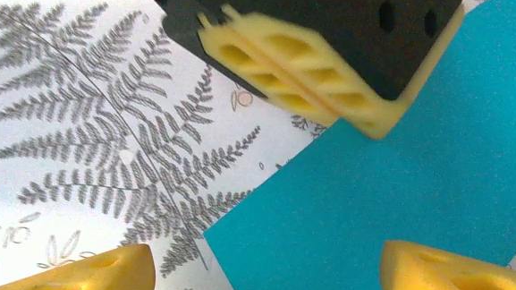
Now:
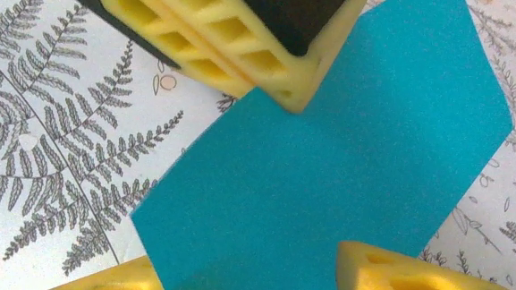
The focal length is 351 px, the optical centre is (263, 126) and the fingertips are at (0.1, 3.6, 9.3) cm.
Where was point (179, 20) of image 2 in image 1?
[275, 66]
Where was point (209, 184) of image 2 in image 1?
[287, 202]
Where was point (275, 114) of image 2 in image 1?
[357, 140]
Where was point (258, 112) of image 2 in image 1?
[341, 139]
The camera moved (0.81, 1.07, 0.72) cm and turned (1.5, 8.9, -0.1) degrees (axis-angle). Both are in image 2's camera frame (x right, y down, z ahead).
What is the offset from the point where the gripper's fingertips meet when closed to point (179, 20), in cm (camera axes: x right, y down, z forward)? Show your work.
Match in image 1: (275, 66)
Lens distortion: small
Corrected for the turn = (275, 66) rotated by (-1.5, -8.9, 0.1) degrees = (220, 75)
Parallax in y = 75 - 20 = 55 px
Pixels from centre = 75 - 126 = -51 px
Depth = (focal length · move down - pixels from centre · move ahead) / parallax = (351 · 1.07 - (-51) · 0.72) / 55 = (375.57 - (-36.72)) / 55 = 412.29 / 55 = 7.5 cm
Right of the camera = (x - centre x) · depth / focal length = (179 - 263) · 7.5 / 351 = -1.8 cm
Down from the camera = (y - centre y) · depth / focal length = (20 - 126) · 7.5 / 351 = -2.3 cm
Offset = (right, down, depth) - fingertips = (-1.8, -2.3, 7.5) - (0.1, 3.6, 9.3) = (-1.9, -5.9, -1.8) cm
Is that point where the fingertips would close? no
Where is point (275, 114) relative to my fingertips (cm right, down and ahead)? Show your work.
Match in image 1: (357, 140)
Lens distortion: small
Corrected for the turn = (357, 140) rotated by (-1.5, -8.9, 0.1) degrees = (301, 149)
Parallax in y = 149 - 114 = 35 px
Pixels from centre = 149 - 126 = 23 px
Depth = (focal length · move down - pixels from centre · move ahead) / parallax = (351 · 1.07 - 23 · 0.72) / 35 = (375.57 - 16.56) / 35 = 359.01 / 35 = 10.3 cm
Right of the camera = (x - centre x) · depth / focal length = (275 - 263) · 10.3 / 351 = 0.4 cm
Down from the camera = (y - centre y) · depth / focal length = (114 - 126) · 10.3 / 351 = -0.4 cm
Offset = (right, down, depth) - fingertips = (0.4, -0.4, 10.3) - (0.1, 3.6, 9.3) = (0.3, -4.0, 1.0) cm
Is that point where the fingertips would close? no
